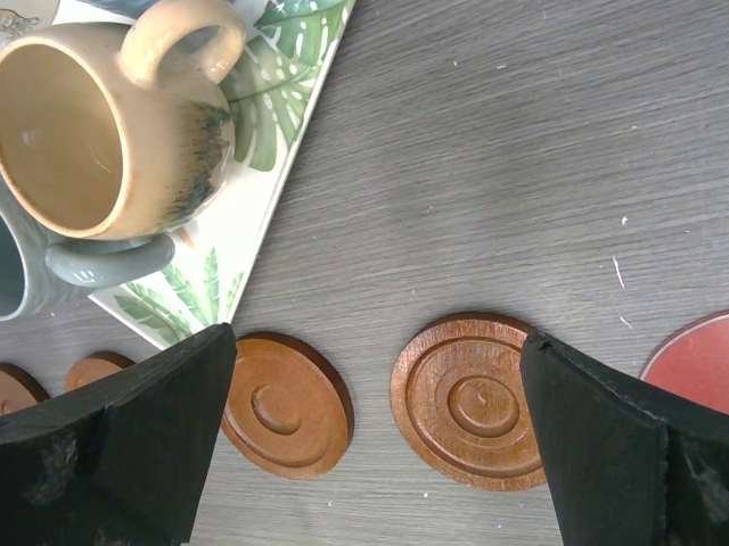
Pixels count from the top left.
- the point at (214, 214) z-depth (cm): 31.1
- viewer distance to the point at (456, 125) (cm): 24.0
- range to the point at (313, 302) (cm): 30.7
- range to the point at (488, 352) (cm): 26.0
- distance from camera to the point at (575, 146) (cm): 22.2
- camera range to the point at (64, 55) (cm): 21.6
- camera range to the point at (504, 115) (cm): 23.0
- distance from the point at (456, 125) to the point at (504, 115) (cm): 2.3
